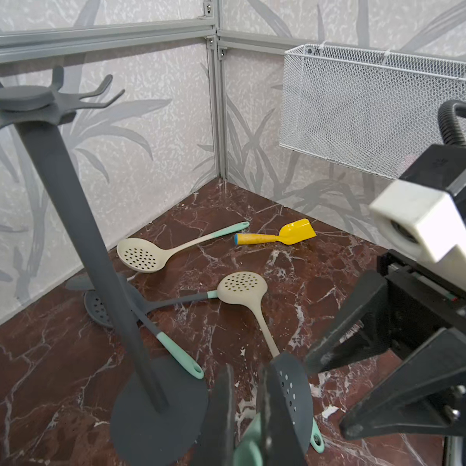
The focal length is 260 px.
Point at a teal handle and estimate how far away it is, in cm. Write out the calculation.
Pixel: (189, 364)
Edges: (158, 333), (202, 377)
Size in the image = √((202 − 158)² + (377 − 333)²) = 62 px
Physical size ≈ 10.2 cm
Depth = focal length × physical size ÷ size in the image = 260 × 10.2 ÷ 62 = 42.8 cm
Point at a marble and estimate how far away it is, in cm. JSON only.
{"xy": [18, 403], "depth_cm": 39.1}
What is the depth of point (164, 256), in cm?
60.0
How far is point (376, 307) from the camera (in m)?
0.185
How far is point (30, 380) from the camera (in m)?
0.415
